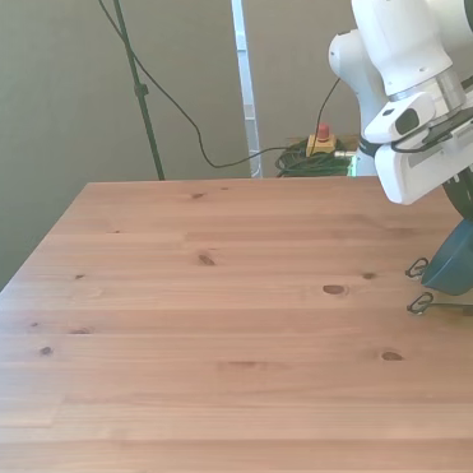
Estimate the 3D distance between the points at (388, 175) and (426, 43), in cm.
15.5
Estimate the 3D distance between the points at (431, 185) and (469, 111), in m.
0.106
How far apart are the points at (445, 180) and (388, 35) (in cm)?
19.3
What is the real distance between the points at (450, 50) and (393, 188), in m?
0.197
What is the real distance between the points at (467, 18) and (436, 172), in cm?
18.5
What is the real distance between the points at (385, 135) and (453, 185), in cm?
12.2
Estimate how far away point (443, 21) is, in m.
0.608
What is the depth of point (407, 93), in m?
0.585
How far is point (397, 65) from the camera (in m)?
0.577
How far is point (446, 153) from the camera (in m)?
0.619
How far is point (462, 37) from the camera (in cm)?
61.5
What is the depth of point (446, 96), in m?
0.581
